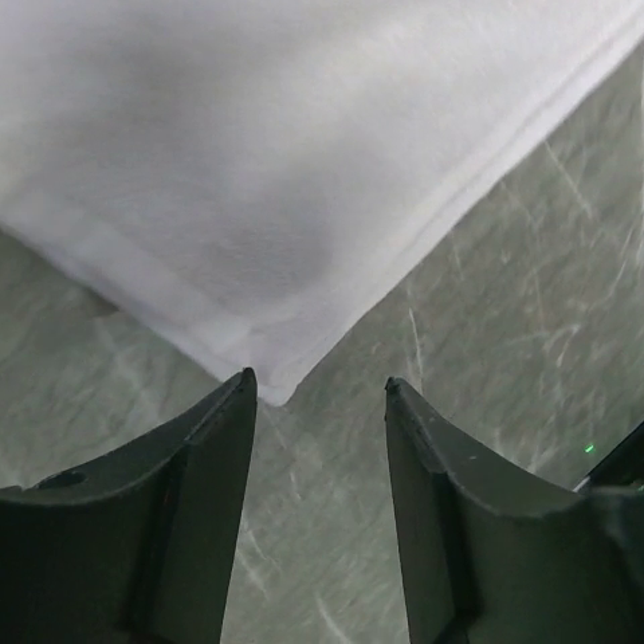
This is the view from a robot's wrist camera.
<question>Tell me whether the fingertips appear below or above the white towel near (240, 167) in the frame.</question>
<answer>below</answer>
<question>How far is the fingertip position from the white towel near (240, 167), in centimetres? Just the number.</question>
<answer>7.2</answer>
